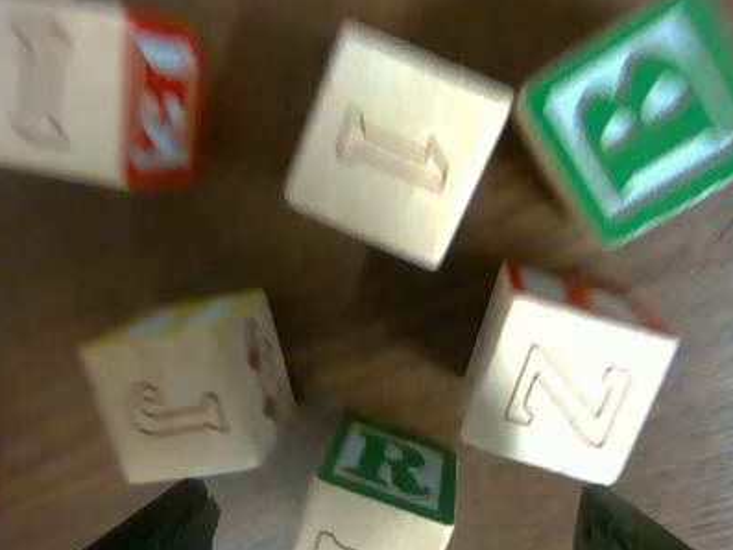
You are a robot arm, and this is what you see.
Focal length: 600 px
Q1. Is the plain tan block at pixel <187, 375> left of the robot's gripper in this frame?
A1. Yes

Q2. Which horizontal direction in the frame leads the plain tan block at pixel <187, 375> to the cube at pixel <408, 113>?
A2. Right

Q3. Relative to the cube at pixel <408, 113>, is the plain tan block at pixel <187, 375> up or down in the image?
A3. Down

